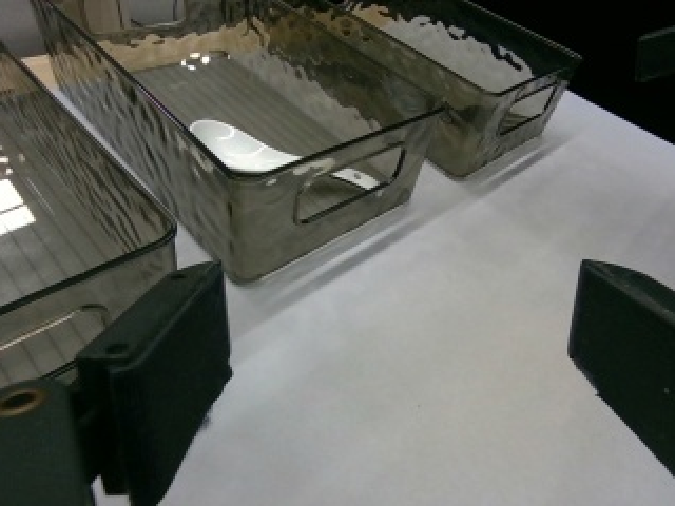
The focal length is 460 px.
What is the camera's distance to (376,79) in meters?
0.32

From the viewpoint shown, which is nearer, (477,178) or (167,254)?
(167,254)

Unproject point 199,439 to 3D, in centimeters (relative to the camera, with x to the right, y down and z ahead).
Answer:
(-5.9, 8.0, 20.0)

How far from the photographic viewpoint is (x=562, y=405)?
9.25 inches

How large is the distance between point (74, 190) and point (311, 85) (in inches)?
7.53

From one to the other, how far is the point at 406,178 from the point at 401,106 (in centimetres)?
4.9

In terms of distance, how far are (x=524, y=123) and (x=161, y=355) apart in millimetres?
380

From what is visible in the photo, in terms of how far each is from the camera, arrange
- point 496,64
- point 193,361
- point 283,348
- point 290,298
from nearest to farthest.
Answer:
point 193,361, point 283,348, point 290,298, point 496,64

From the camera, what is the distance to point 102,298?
0.556ft

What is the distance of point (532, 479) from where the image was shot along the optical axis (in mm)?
206

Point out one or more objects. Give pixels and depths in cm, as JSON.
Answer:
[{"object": "white spoon", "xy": [235, 144], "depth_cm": 31.8}]

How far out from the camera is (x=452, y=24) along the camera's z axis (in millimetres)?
465

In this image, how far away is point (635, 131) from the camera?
47.9 cm

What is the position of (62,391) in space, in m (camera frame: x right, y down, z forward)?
(-0.037, 0.019, 0.064)

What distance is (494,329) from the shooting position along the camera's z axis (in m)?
0.26

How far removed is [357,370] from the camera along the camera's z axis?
0.23m

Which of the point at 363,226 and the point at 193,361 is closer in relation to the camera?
the point at 193,361
